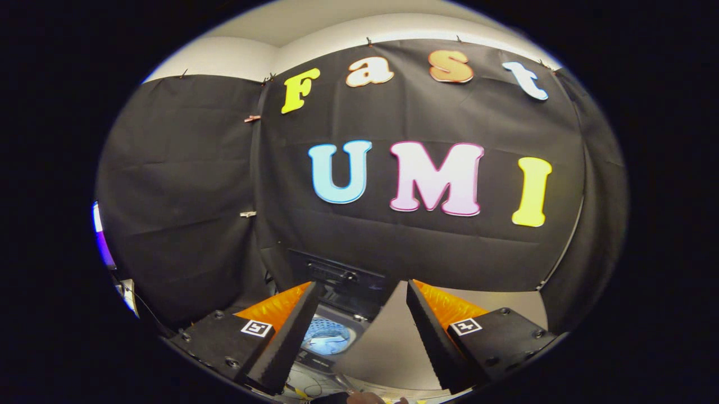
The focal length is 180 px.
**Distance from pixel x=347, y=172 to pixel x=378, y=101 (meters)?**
Approx. 0.394 m

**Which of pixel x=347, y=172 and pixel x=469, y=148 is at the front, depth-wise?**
Pixel x=469, y=148

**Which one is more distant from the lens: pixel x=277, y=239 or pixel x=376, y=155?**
Pixel x=277, y=239

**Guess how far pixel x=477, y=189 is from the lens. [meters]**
Approx. 0.585 m

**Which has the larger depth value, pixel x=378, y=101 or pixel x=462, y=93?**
Pixel x=378, y=101

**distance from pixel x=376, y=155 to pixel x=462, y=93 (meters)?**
Approx. 0.492 m

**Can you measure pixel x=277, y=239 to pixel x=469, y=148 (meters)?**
Approx. 1.168 m

